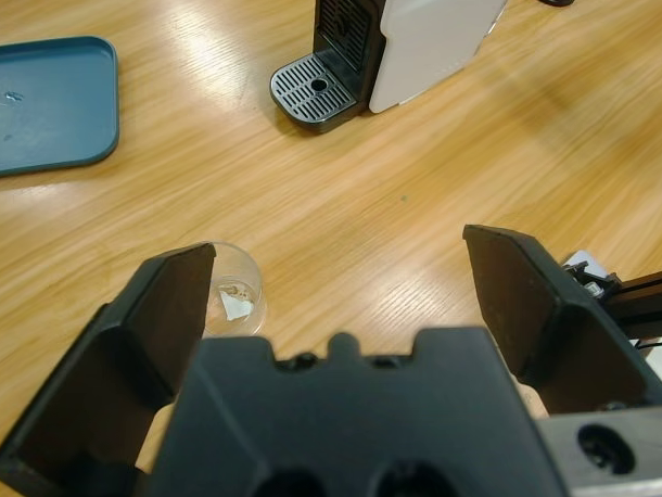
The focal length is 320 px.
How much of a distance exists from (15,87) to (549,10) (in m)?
0.75

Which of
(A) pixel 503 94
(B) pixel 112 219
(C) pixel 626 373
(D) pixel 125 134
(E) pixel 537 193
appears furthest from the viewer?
(A) pixel 503 94

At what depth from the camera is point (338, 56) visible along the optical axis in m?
0.36

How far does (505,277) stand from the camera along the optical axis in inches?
3.68

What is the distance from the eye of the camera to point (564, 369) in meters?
0.07

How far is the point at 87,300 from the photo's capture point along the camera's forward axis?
28.6 cm

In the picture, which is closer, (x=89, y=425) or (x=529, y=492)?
(x=529, y=492)

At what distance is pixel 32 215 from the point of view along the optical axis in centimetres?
30.6

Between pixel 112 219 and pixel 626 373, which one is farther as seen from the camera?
pixel 112 219

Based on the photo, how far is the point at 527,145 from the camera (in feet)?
1.37

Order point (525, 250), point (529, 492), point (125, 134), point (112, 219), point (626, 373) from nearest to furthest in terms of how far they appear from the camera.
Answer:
1. point (529, 492)
2. point (626, 373)
3. point (525, 250)
4. point (112, 219)
5. point (125, 134)

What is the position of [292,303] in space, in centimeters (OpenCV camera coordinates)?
(-3.7, 5.3, 30.9)

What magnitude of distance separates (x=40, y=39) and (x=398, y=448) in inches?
20.89

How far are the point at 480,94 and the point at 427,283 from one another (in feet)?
0.92

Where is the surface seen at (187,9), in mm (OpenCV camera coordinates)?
(-182, -303, 424)

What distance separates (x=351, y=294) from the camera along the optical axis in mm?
319

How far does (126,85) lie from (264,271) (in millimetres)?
269

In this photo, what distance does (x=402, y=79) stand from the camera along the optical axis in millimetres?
372

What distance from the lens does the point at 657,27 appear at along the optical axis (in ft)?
1.86

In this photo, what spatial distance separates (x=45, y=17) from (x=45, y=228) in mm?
288

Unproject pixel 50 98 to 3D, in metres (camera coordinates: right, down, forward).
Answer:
(-0.300, -0.161, 0.350)

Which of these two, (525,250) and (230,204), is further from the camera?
(230,204)

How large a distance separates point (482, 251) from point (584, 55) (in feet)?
1.95
